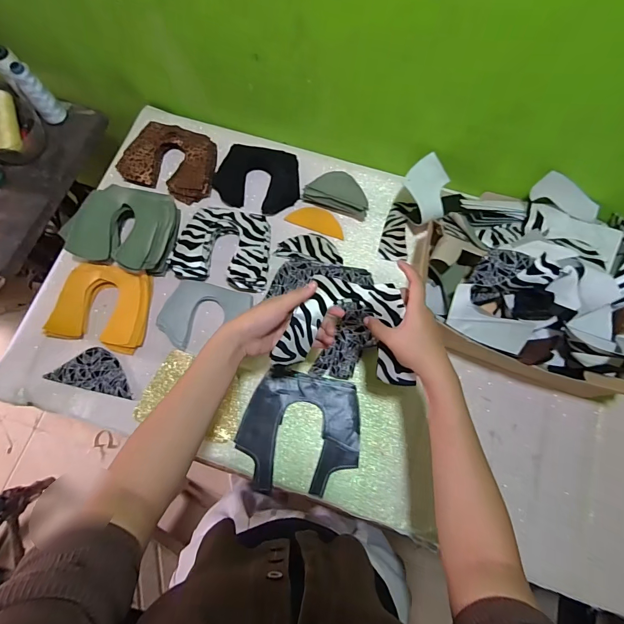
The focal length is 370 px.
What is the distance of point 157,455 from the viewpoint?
36.8cm

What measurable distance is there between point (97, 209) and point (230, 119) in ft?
1.04

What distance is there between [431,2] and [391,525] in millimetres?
693

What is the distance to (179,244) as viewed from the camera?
0.63 metres

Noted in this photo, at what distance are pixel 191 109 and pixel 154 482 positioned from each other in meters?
0.69

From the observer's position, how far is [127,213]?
2.104ft

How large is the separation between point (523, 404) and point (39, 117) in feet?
3.35

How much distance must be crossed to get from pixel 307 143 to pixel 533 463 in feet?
2.23

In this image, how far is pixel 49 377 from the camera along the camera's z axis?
1.928ft

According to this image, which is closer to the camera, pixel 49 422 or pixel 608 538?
pixel 608 538

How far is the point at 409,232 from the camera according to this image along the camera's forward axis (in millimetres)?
677

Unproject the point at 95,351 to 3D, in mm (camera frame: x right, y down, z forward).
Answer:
(-361, 66, 608)

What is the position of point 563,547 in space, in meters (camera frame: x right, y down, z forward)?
(0.363, 0.340, 0.532)

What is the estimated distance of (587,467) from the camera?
22.25 inches

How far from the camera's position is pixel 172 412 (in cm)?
38.5

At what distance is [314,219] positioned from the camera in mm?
678

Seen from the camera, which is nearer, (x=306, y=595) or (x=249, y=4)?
(x=306, y=595)

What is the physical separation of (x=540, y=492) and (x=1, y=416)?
5.142ft

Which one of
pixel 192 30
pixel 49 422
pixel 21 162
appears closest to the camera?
pixel 192 30

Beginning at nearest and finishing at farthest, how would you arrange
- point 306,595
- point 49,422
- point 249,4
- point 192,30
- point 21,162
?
point 306,595, point 249,4, point 192,30, point 21,162, point 49,422

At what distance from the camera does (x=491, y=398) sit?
585mm

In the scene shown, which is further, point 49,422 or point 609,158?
point 49,422

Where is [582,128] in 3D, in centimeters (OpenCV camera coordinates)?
(38.4, -26.1, 52.1)
